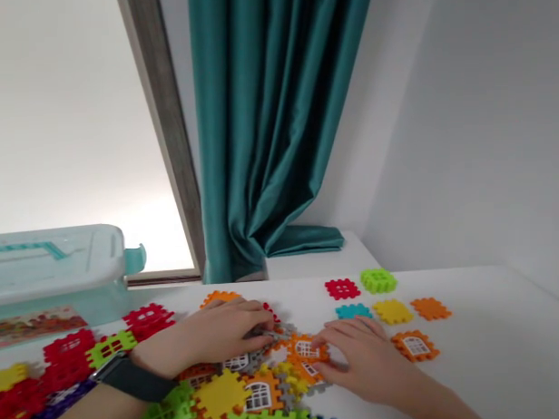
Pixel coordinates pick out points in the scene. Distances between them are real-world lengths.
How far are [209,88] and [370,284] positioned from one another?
664 millimetres

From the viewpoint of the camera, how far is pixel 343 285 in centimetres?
48.1

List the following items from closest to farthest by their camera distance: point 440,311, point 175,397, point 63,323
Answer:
1. point 175,397
2. point 63,323
3. point 440,311

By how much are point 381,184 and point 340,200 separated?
19.5 centimetres

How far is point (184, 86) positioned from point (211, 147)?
23.2 centimetres

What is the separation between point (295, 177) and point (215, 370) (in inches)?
28.35

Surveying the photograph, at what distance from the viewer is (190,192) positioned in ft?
3.34

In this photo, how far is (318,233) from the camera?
1.14 meters

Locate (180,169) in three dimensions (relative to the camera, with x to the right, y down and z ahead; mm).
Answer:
(-312, -166, 977)

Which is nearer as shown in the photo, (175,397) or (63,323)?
(175,397)

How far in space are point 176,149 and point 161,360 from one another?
0.83 metres

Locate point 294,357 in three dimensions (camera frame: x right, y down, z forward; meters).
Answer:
(0.018, 0.247, 0.326)

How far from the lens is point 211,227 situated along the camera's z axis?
3.115 ft

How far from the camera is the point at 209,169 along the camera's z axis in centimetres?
81.9

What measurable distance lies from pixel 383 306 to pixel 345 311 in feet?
0.22

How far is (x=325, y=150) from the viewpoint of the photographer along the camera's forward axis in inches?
32.22

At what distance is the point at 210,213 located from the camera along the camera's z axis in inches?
36.05

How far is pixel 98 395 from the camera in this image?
0.21 meters

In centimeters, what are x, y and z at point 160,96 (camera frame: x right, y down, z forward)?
(-31.1, -39.0, 84.5)

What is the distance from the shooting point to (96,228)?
0.47 meters

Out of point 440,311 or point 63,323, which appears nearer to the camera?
point 63,323

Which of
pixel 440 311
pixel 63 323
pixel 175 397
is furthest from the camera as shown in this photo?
pixel 440 311
